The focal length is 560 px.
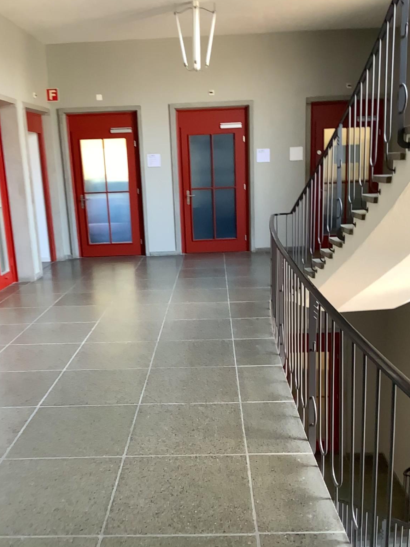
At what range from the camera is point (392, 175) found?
3879 millimetres

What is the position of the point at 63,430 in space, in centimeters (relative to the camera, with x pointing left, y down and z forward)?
(87, 97, 344)

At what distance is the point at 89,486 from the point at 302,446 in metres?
1.20

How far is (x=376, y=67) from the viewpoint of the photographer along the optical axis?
4.17 m

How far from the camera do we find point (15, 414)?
3.67 metres

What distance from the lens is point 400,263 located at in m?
4.84

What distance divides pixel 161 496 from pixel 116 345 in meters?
2.33

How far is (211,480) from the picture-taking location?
9.45 feet

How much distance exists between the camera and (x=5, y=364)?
4.57m

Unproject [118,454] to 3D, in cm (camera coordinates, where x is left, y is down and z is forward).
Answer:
(48, 102, 315)

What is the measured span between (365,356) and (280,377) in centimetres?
206

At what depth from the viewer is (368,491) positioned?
6.89 ft

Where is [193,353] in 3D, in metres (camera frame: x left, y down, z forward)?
(0.10, 0.67, 4.72)

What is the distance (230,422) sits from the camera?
351 cm

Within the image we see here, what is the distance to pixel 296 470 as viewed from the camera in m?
2.96
